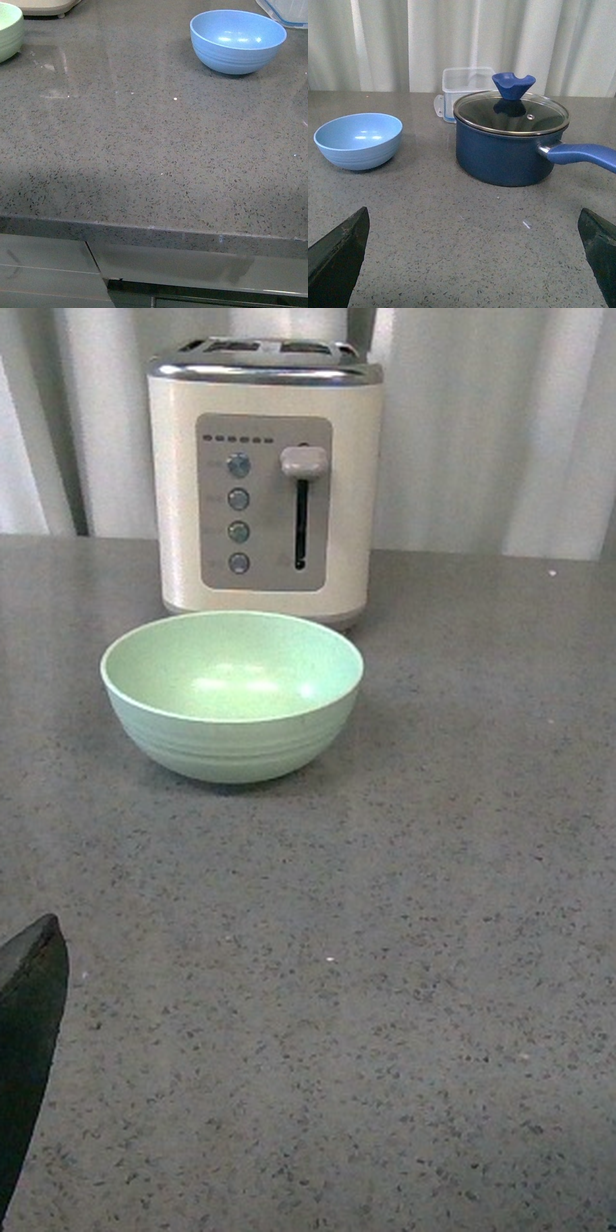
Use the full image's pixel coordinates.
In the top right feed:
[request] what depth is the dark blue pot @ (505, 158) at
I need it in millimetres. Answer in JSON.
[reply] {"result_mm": 337}
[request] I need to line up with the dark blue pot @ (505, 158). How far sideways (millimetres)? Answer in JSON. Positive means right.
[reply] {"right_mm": 67}
